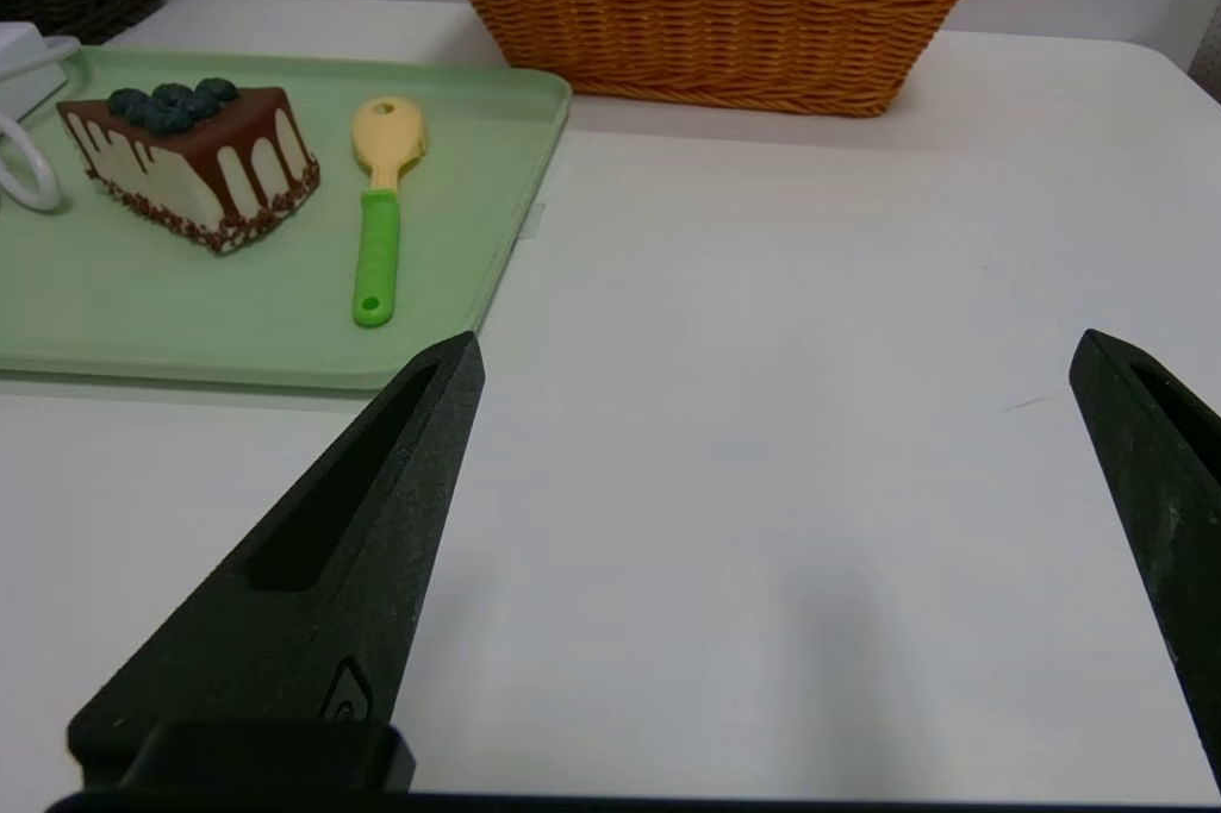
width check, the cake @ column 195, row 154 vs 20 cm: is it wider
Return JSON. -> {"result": false}
